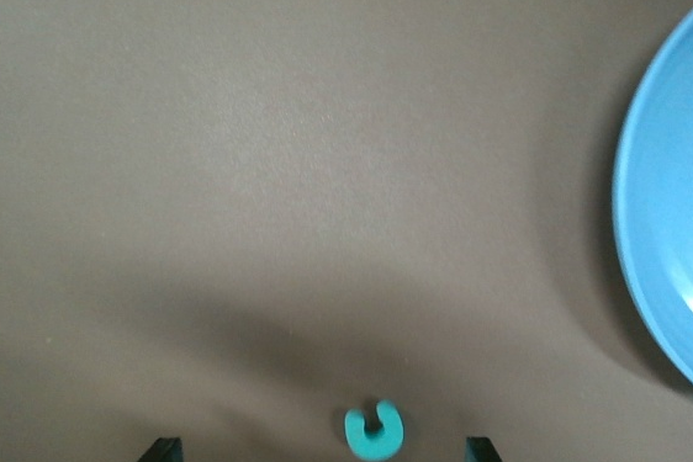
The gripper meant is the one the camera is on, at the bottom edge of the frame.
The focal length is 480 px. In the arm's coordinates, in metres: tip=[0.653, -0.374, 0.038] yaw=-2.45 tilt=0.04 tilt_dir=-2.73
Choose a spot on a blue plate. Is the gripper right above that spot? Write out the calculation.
Blue plate: pixel (681, 153)
Going straight down, the gripper lands at: (327, 398)
Offset right in the image ~ 0.156 m
Offset up in the image ~ 0.103 m
Image right, in the arm's axes = (cos(yaw), sin(yaw)) = (cos(-2.45), sin(-2.45)) = (-0.770, -0.638)
Image up, in the arm's axes = (-sin(yaw), cos(yaw)) = (0.638, -0.770)
Move = offset right * image right + offset up * image up = 0.156 * (-0.770, -0.638) + 0.103 * (0.638, -0.770) = (-0.054, -0.179) m
New position = tip + move = (0.653, -0.374) + (-0.054, -0.179) = (0.599, -0.553) m
Distance to move = sqrt((-0.054)**2 + (-0.179)**2) = 0.187 m
Lined up (within 0.02 m)? 0.187 >= 0.02, so no
